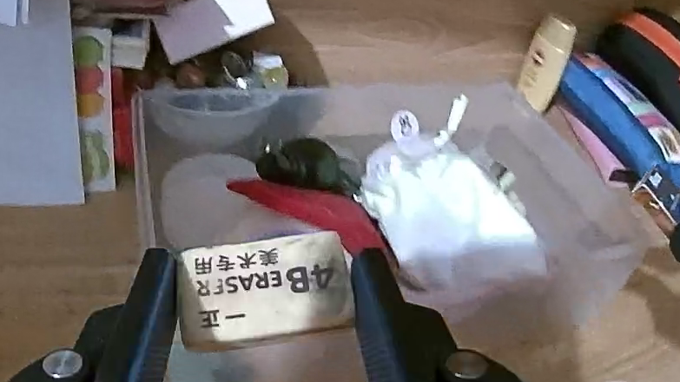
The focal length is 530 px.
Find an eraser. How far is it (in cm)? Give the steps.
Location: (284, 286)
Edge pixels: (257, 241), (270, 339)
Size in the image = √((270 − 257)² + (339 − 241)²) = 99 px
True size ≈ 2.2 cm
Distance = focal length × true size ÷ size in the image = 530 × 2.2 ÷ 99 = 11.8 cm
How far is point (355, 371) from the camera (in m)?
0.23
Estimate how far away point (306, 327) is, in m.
0.11
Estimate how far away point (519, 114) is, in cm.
33.9
